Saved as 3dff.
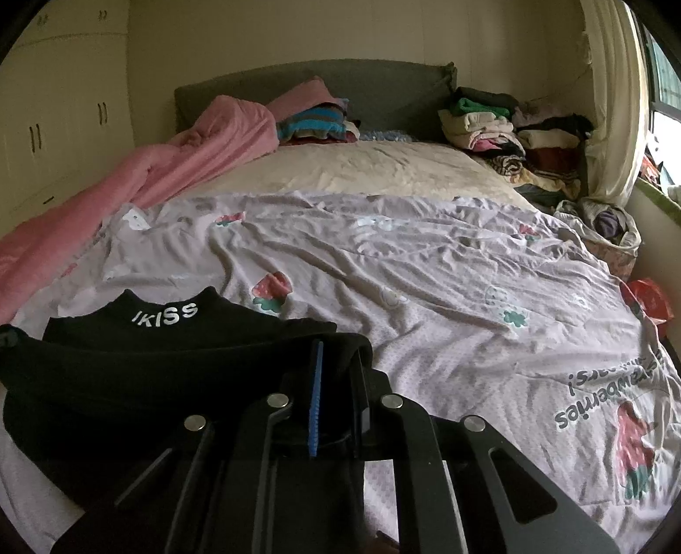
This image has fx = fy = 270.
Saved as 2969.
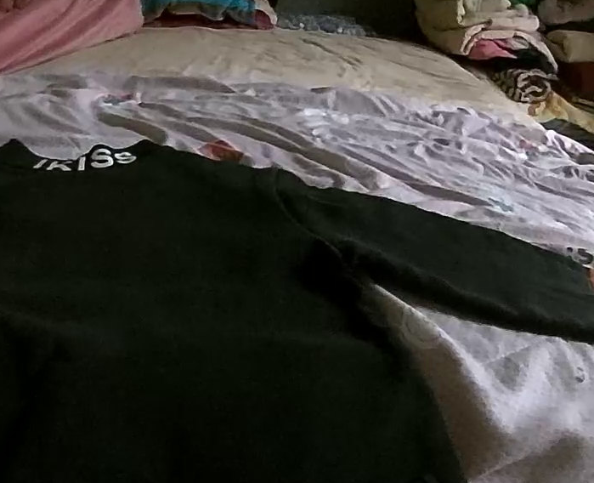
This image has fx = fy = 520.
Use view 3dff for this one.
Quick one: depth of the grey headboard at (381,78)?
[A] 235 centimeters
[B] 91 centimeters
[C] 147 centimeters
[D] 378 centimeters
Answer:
C
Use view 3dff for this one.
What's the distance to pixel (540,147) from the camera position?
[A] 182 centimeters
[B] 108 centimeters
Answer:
B
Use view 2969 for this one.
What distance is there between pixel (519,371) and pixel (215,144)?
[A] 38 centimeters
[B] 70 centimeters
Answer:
A
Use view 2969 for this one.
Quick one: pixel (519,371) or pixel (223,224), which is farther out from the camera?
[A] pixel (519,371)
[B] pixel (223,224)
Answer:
B
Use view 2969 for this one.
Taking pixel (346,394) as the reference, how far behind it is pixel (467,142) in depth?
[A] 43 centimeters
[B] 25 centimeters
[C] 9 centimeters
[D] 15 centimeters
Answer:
A
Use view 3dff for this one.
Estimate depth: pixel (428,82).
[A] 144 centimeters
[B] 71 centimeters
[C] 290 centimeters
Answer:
A
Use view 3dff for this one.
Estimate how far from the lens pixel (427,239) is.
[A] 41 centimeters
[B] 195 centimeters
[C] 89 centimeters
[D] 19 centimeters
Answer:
A
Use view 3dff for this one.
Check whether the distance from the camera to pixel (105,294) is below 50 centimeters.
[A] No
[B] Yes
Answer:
B
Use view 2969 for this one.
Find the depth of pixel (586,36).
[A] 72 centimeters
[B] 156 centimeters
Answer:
B
